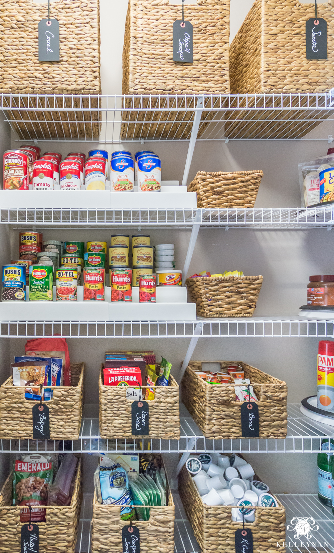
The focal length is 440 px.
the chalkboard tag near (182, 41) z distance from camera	1.25 m
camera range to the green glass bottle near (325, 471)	1.41 m
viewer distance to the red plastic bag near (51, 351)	1.35 m
